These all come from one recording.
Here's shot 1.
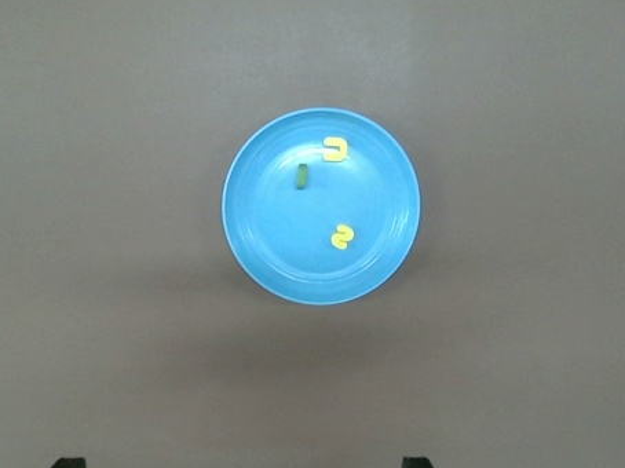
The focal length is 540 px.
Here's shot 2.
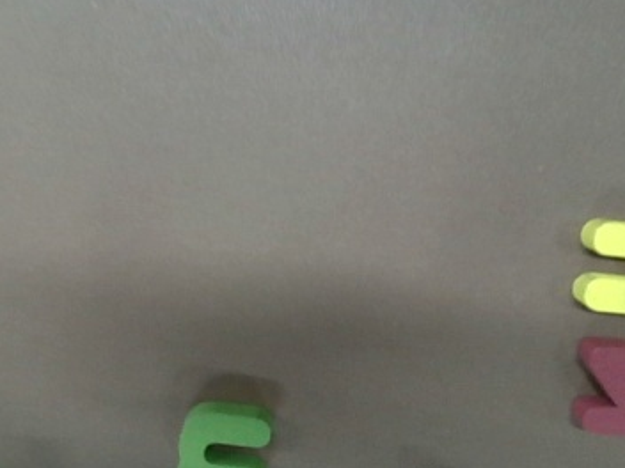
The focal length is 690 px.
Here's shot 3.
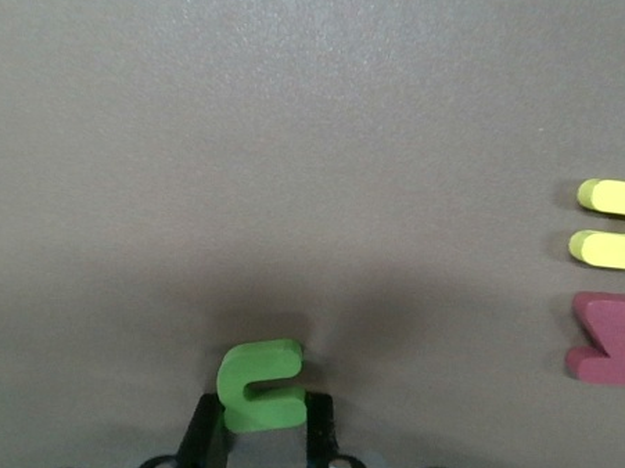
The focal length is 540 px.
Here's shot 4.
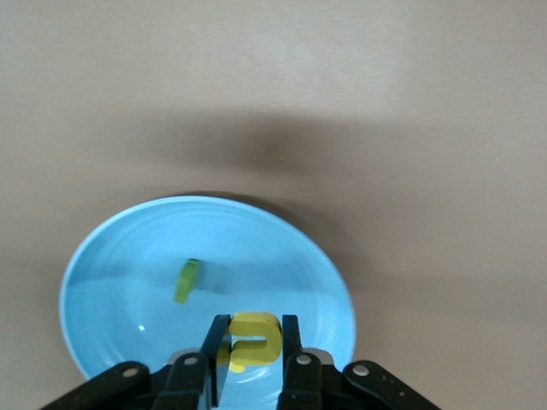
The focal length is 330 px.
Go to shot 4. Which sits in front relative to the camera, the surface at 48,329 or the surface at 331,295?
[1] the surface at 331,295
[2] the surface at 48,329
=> 1
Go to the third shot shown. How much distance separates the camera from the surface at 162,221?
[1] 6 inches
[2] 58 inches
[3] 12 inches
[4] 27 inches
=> 1
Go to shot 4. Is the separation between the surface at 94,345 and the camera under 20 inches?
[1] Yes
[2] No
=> 1
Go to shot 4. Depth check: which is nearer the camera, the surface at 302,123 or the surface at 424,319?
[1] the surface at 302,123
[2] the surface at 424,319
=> 1
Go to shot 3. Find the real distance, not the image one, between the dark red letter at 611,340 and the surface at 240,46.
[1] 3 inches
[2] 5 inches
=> 2
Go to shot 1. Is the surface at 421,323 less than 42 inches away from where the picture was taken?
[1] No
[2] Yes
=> 2
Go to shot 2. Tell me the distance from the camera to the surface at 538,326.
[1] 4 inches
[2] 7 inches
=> 2
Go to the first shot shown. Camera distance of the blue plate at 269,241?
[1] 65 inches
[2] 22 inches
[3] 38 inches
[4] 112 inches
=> 2
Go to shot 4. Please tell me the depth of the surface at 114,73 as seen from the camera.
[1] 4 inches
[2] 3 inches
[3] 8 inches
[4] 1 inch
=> 3
